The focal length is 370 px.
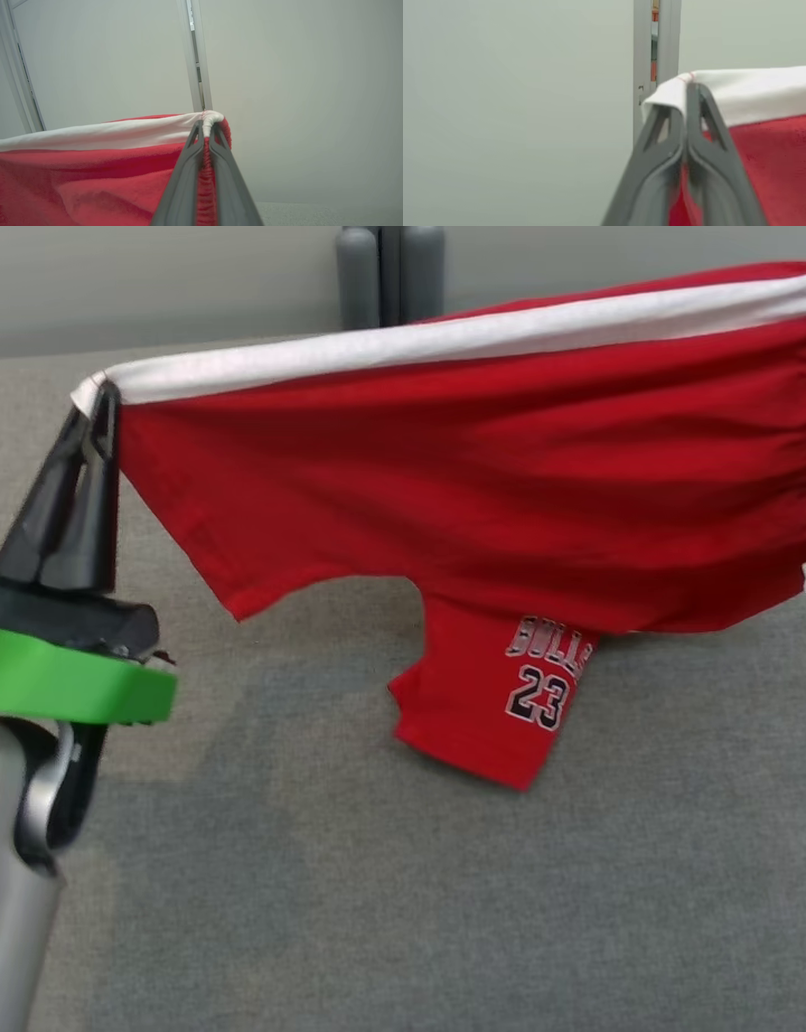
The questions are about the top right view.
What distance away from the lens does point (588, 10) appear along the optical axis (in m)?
0.591

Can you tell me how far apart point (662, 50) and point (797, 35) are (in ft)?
0.913

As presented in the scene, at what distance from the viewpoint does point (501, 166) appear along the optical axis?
0.638 metres

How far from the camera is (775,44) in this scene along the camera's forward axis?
0.658m

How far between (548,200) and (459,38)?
0.977 ft

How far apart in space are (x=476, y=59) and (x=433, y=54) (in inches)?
2.25

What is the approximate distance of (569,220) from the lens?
2.262ft

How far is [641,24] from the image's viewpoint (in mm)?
611

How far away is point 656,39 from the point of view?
2.047ft

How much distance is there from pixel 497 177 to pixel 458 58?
198 millimetres

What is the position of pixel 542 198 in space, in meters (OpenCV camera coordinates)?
(-0.100, 0.142, 0.667)

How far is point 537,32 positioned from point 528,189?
0.852 ft

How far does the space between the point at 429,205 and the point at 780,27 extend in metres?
0.667

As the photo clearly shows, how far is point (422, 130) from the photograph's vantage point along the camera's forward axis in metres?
0.600

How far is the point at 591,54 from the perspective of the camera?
611 mm

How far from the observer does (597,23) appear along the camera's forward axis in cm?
59.9

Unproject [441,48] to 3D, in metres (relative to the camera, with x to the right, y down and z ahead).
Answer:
(-0.231, -0.095, 0.573)

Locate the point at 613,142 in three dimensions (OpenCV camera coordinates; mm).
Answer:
(17, 50, 661)
